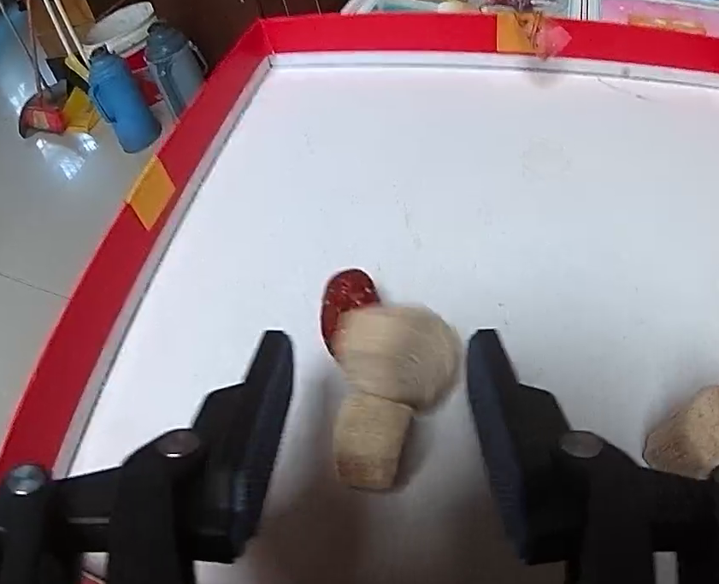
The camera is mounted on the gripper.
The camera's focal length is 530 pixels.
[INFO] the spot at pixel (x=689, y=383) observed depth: 13 cm
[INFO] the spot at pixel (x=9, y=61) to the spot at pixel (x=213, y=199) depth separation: 235 cm
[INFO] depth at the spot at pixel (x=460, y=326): 16 cm
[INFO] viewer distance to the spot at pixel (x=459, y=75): 24 cm
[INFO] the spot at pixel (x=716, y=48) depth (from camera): 20 cm
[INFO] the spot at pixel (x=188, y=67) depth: 143 cm
